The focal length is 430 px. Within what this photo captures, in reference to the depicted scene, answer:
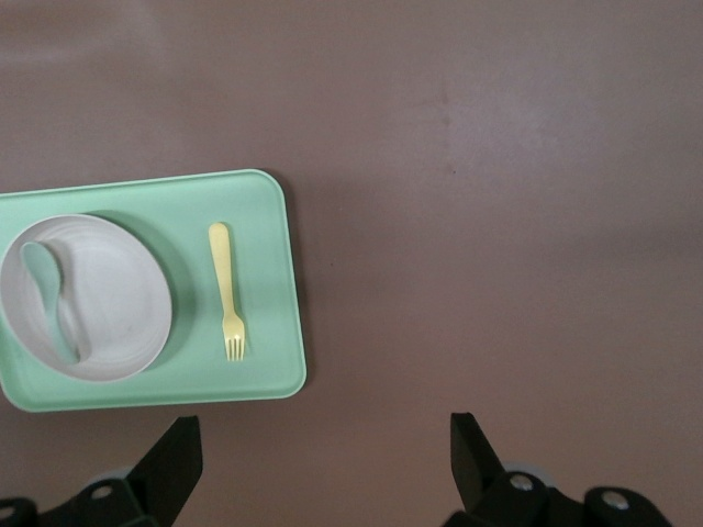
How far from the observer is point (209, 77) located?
431 millimetres

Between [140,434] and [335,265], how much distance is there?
0.337 m

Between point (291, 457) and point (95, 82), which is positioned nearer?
point (95, 82)

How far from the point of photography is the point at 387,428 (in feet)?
1.691

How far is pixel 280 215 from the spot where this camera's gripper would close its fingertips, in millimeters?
324

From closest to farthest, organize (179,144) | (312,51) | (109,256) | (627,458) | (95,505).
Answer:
(95,505) → (312,51) → (179,144) → (109,256) → (627,458)

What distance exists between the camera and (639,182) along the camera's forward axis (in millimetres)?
433

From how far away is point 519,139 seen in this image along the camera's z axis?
1.409 feet

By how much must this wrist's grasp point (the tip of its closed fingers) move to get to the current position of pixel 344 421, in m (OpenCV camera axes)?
(-0.001, 0.130, 0.352)

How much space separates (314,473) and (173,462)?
18.09 inches

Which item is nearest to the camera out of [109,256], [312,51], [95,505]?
[95,505]

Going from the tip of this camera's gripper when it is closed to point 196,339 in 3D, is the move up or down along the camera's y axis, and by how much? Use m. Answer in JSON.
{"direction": "down", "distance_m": 0.028}

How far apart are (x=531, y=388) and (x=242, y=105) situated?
0.448 meters

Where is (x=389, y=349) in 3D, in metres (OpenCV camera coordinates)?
(0.041, 0.097, 0.491)

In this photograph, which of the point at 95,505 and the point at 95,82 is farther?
the point at 95,82

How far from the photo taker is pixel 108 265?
1.573ft

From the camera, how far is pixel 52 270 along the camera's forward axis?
46.7 centimetres

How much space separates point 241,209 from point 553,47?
1.156 ft

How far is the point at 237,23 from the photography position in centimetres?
41.7

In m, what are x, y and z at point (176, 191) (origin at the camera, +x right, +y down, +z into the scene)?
(-0.193, -0.080, 0.458)

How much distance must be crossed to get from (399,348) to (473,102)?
0.276 metres

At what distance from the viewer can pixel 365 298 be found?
0.478 meters

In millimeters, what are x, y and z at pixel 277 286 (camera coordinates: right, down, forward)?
(-86, 23, 478)

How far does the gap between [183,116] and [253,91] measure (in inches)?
3.09

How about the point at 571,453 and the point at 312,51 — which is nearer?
the point at 312,51

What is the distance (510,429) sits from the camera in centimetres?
50.7

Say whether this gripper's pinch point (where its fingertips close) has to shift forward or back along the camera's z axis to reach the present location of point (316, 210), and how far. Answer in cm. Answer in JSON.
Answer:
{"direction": "forward", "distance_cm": 29.4}
